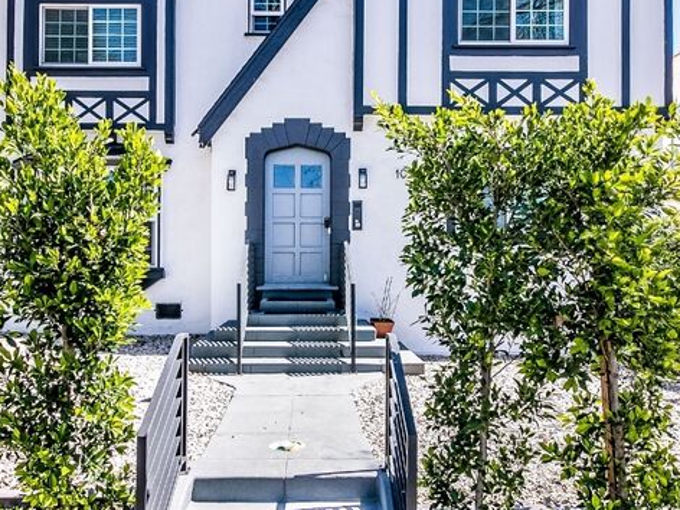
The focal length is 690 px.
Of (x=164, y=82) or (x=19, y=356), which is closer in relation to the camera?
(x=19, y=356)

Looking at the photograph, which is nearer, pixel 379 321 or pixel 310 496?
pixel 310 496

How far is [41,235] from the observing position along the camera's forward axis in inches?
162

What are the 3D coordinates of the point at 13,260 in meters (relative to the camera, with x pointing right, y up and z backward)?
(-1.96, -0.03, -4.07)

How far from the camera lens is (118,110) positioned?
11.6 meters

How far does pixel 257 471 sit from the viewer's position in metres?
5.49

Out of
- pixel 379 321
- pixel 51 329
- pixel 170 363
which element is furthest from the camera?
pixel 379 321

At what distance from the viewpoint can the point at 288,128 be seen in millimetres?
10900

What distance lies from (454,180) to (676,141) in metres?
1.42

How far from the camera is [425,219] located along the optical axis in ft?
14.9

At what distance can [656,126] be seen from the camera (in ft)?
14.4

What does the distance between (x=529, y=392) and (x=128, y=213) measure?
275 cm

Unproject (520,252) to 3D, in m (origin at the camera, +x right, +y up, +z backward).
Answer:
(1.10, 0.02, -4.31)

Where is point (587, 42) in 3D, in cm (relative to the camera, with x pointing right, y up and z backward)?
(383, 333, -1089)

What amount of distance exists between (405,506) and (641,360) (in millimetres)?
1646

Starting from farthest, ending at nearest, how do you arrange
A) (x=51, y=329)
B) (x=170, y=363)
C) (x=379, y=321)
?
1. (x=379, y=321)
2. (x=170, y=363)
3. (x=51, y=329)

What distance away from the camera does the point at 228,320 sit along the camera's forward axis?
1081 cm

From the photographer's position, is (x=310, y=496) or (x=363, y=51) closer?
(x=310, y=496)

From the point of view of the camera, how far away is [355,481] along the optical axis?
5.43 meters

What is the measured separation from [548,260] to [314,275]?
7233 millimetres

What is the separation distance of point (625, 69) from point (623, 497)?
832cm

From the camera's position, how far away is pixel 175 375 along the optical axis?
16.4ft

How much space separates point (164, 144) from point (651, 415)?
369 inches
